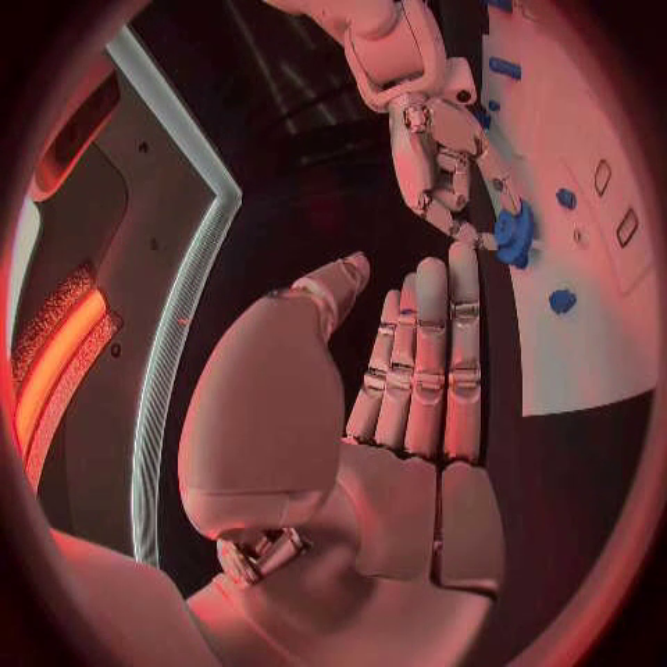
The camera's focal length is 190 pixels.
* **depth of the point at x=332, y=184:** 38.3 inches
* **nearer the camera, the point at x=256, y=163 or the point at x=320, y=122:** The point at x=320, y=122
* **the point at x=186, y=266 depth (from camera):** 36.7 inches
